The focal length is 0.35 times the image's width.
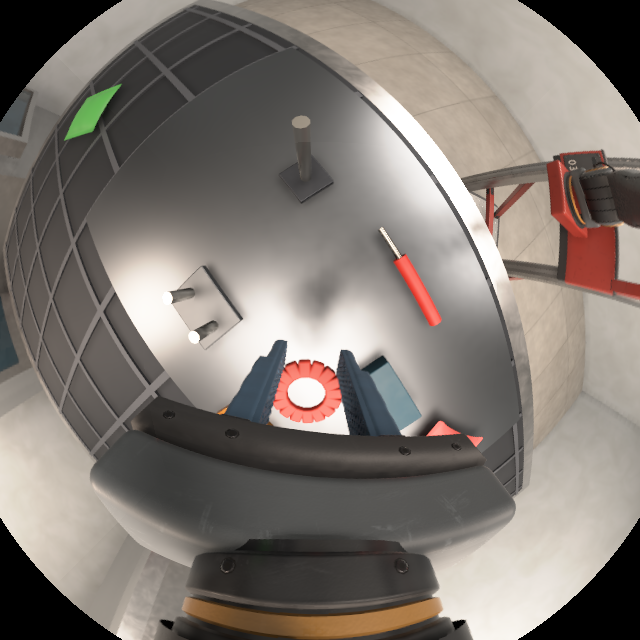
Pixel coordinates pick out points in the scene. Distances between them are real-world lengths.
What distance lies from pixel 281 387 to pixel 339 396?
55mm

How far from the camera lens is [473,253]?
0.302 metres

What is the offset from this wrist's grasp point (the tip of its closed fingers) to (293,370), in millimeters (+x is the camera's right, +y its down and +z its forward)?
(-17, 12, -6)

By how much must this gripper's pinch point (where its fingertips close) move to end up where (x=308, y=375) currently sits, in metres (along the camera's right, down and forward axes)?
(-0.003, 0.016, -0.005)

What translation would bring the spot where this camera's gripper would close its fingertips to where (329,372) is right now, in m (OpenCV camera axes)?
(0.016, 0.013, -0.005)

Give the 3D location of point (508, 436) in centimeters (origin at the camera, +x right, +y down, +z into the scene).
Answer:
(55.3, 34.2, 43.9)

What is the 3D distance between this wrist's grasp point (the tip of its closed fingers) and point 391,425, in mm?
117

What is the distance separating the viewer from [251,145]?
0.260 metres

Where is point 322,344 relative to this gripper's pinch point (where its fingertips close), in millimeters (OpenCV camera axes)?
(11, 2, 122)

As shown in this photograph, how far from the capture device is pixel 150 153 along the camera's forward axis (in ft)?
0.811

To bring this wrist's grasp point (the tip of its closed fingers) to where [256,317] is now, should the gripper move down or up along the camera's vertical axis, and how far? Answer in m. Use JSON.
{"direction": "up", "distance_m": 0.037}

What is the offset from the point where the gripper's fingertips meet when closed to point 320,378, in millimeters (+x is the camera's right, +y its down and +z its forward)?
(7, 19, -4)

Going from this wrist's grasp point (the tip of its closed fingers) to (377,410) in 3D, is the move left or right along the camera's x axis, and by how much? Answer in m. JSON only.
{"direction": "right", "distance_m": 0.037}

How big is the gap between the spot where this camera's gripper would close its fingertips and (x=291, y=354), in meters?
0.131

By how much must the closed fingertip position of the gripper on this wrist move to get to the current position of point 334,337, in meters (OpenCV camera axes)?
(0.028, -0.009, 0.121)

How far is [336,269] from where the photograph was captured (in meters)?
0.305

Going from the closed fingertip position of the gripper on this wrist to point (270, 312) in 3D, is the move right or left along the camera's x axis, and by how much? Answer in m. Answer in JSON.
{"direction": "left", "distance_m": 0.063}

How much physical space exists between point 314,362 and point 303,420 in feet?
0.214

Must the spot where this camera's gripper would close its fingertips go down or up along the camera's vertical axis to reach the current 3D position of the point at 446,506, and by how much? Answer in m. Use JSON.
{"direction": "down", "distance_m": 0.017}

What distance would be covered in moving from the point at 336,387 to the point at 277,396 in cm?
5.7
